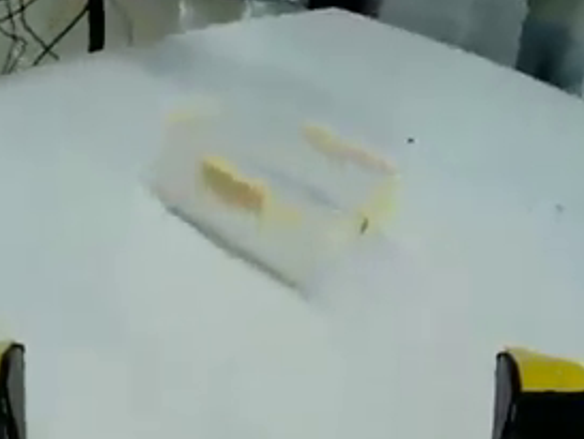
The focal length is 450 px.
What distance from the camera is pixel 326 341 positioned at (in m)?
0.30

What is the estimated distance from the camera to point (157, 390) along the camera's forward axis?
247mm

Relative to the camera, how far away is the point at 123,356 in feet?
0.85

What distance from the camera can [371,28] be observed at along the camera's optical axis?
1033 millimetres

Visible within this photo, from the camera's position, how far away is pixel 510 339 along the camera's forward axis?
1.033 feet

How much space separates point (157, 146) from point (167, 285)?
19.8 cm

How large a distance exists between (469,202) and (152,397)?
14.43 inches

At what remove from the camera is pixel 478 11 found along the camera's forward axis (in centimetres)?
124.3

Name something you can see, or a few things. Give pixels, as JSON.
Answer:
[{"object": "container", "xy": [272, 187]}]

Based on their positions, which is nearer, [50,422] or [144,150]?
[50,422]

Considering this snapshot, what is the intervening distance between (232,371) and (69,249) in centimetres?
16.0

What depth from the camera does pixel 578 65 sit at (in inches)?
78.56

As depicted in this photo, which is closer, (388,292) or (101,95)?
(388,292)

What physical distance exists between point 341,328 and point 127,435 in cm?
15.7

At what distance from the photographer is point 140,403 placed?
23.8 centimetres

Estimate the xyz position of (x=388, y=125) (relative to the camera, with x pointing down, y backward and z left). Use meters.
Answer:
(-0.121, -0.581, -0.128)

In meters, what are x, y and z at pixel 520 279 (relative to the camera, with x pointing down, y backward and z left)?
(0.059, -0.371, -0.206)

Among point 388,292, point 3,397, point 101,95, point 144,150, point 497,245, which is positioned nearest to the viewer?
point 3,397
